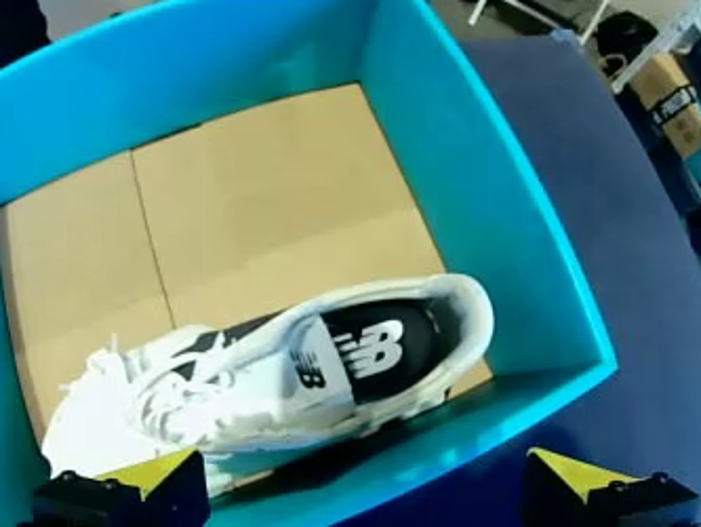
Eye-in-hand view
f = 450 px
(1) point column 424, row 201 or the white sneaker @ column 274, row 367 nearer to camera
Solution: The white sneaker @ column 274, row 367, by the look of it.
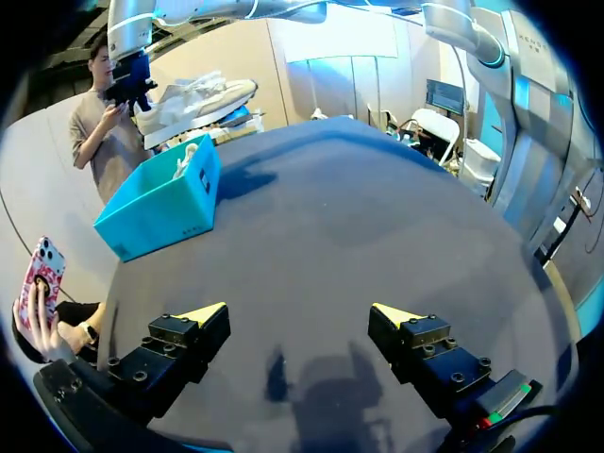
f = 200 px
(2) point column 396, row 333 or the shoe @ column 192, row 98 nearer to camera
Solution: Point column 396, row 333, by the look of it.
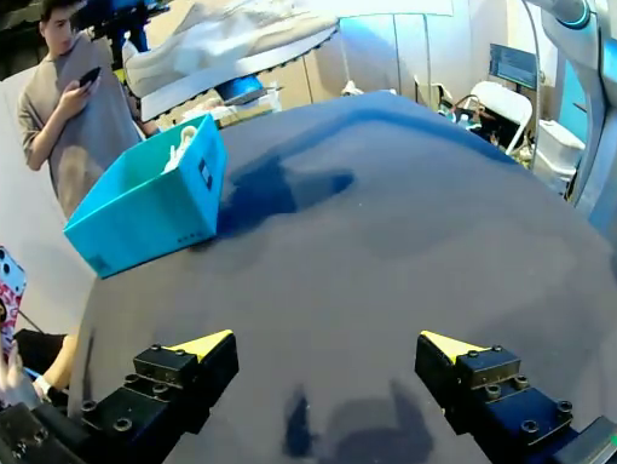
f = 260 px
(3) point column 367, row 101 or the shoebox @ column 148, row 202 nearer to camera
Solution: The shoebox @ column 148, row 202, by the look of it.
